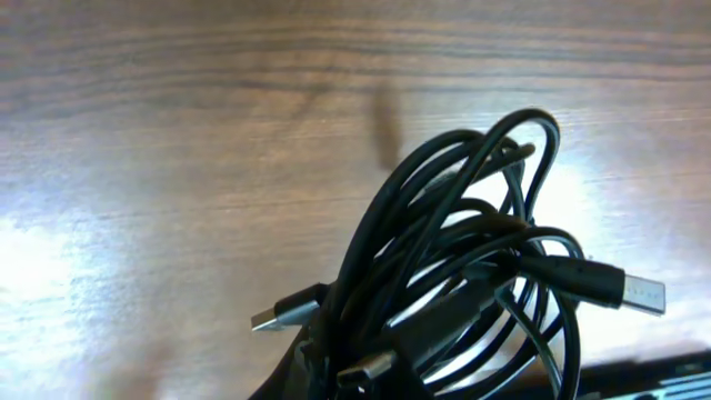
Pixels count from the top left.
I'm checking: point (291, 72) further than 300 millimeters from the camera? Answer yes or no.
No.

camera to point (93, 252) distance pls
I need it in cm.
22.4 centimeters.

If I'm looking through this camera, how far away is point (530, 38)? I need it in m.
0.208 meters.

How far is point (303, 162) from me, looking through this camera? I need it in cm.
22.0 centimeters.

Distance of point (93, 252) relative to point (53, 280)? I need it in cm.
3.5 centimeters.

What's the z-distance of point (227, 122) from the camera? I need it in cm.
20.1 centimeters.

